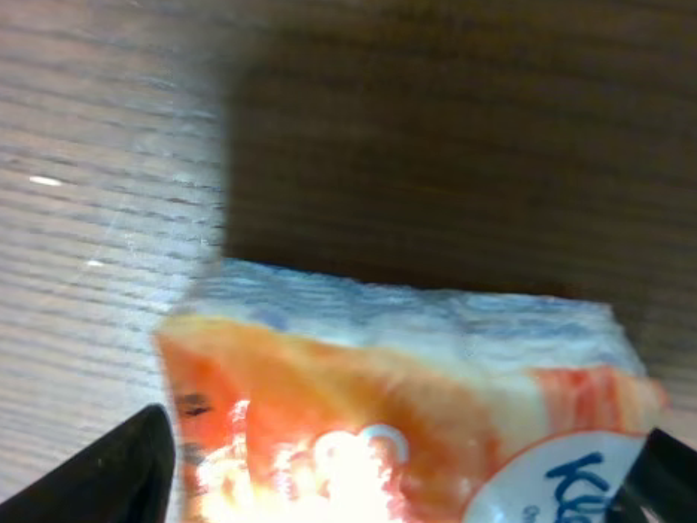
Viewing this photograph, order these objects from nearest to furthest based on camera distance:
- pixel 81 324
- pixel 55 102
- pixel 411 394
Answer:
1. pixel 411 394
2. pixel 55 102
3. pixel 81 324

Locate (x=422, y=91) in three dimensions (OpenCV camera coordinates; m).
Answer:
(0.012, -0.027, 0.076)

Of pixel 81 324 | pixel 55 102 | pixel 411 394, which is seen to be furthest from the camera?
pixel 81 324

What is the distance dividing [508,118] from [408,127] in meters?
0.016

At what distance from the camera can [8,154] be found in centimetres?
9.0

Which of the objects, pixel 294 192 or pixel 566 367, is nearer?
pixel 566 367

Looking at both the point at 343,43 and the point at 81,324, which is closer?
the point at 343,43

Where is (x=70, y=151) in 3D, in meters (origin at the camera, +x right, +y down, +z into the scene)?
(-0.050, -0.020, 0.088)

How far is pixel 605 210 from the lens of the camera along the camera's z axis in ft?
0.263

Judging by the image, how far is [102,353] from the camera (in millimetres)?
108

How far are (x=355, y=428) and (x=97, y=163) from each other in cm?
6.6

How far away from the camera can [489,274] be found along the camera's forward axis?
0.088 meters

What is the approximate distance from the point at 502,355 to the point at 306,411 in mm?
29

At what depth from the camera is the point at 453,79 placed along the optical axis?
0.075m

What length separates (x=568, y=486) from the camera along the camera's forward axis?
0.065 meters

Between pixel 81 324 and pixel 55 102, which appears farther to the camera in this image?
pixel 81 324

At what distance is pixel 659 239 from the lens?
8.1 cm

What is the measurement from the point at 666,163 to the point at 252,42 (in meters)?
0.069

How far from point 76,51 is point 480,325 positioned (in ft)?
0.262

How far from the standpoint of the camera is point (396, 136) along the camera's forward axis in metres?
0.080

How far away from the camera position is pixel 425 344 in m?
0.069

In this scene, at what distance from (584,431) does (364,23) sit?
6.7cm

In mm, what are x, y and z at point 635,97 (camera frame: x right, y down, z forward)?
(44, -25, 72)
